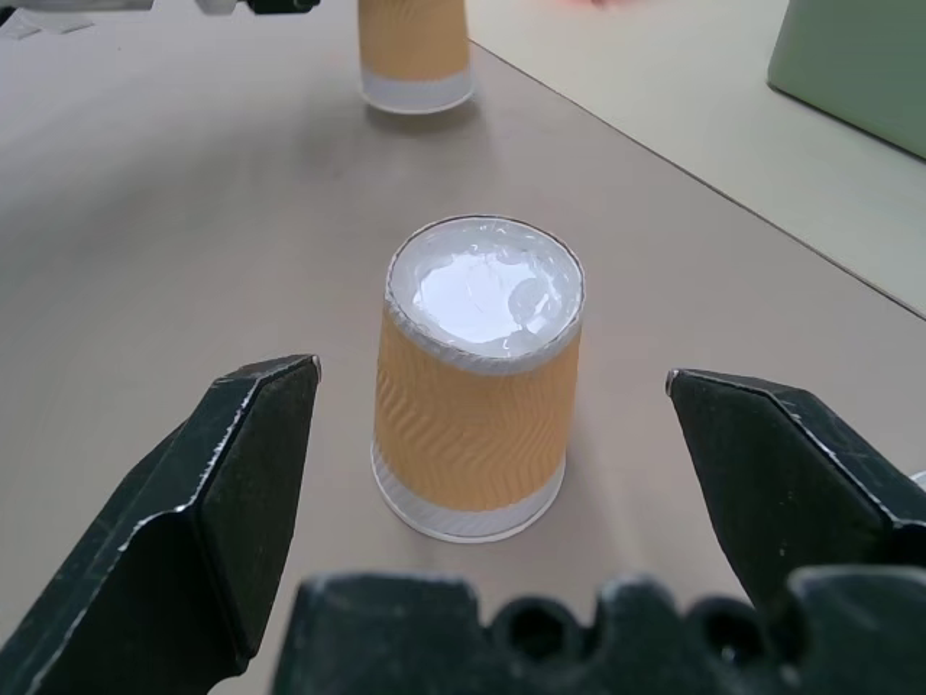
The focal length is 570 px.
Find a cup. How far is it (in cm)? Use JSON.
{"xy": [478, 368], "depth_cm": 14.3}
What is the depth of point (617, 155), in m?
0.365
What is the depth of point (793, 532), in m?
0.070
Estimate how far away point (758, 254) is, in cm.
30.7
